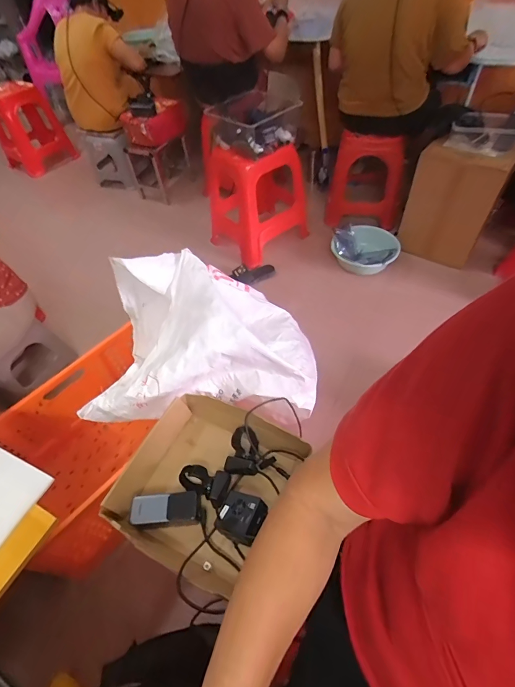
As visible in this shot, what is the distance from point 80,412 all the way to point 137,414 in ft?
0.420

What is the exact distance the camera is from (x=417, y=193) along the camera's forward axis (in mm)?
1459

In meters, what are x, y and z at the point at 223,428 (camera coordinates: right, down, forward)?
(-0.079, 0.196, 0.814)

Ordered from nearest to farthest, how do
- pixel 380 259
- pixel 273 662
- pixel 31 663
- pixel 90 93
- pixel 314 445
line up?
pixel 273 662, pixel 31 663, pixel 314 445, pixel 380 259, pixel 90 93

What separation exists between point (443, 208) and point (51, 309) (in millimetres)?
1929

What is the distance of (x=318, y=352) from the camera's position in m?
1.397

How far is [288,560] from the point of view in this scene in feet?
0.970

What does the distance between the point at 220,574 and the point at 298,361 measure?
19.24 inches

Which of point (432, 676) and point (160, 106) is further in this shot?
point (160, 106)

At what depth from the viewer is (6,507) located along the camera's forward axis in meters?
0.607

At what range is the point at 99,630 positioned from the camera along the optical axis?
838 millimetres

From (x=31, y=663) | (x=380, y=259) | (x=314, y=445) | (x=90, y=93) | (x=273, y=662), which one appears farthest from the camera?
(x=90, y=93)

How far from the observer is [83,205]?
2069 mm

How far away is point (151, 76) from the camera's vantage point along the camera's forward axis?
2.197 metres

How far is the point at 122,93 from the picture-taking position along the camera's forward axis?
200.6 cm

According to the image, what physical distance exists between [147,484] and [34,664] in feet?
1.455

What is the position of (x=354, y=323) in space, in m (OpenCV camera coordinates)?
(0.410, -0.085, 1.500)

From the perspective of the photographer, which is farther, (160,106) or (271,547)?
(160,106)

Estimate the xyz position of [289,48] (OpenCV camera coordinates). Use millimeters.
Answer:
(167, -1512, 1817)

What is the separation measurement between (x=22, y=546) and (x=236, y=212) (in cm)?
145.1

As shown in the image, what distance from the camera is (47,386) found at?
1.026 meters

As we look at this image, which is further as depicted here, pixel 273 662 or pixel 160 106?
pixel 160 106

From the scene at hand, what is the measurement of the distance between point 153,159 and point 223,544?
1.857 m
